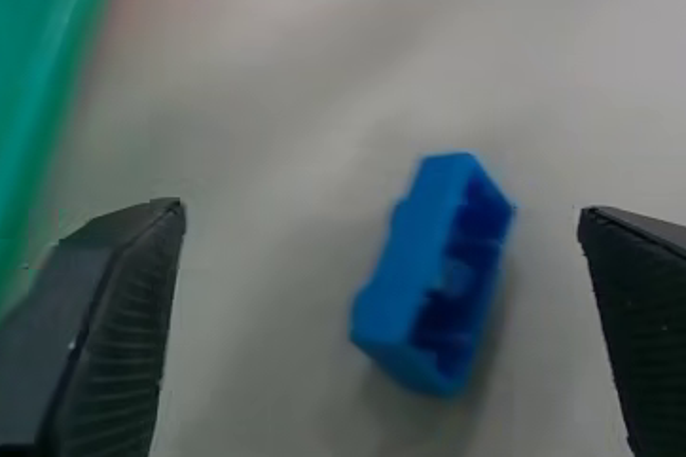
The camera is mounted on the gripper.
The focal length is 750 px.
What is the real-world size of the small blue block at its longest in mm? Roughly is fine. 36 millimeters
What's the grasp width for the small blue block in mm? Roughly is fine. 18 millimeters
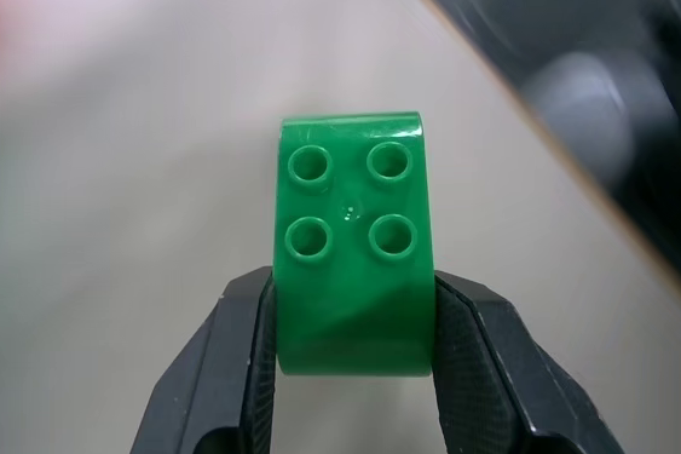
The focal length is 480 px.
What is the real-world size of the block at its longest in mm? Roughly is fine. 51 millimeters
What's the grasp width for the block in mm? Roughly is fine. 29 millimeters
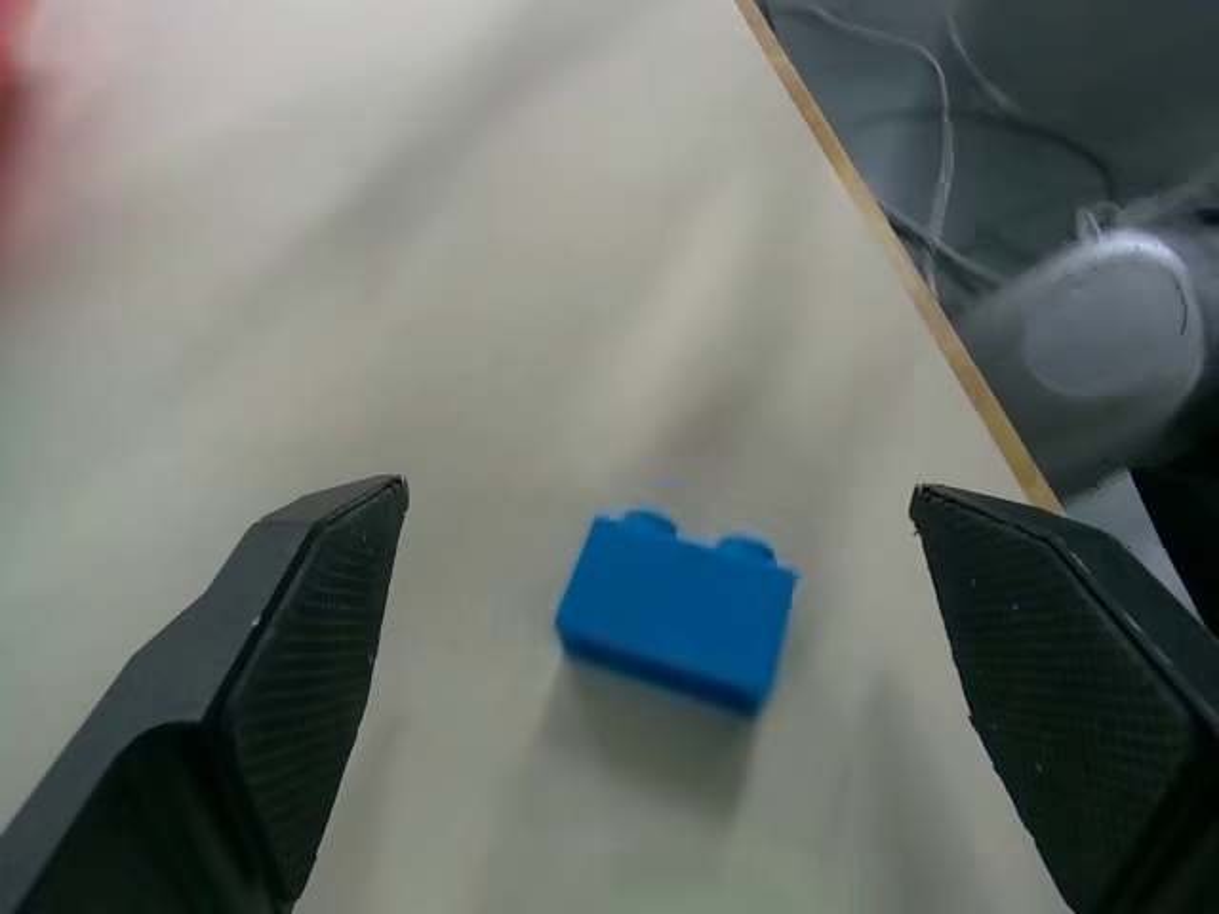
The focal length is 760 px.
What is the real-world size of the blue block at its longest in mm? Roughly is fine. 33 millimeters
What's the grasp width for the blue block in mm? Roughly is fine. 22 millimeters
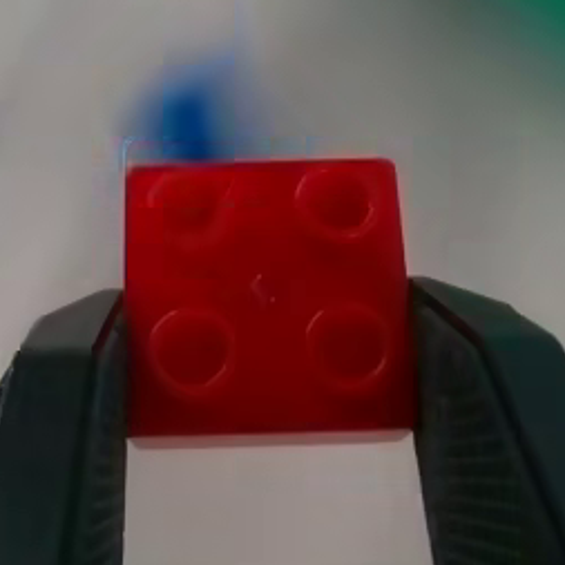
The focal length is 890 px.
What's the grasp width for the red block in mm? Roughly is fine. 29 millimeters
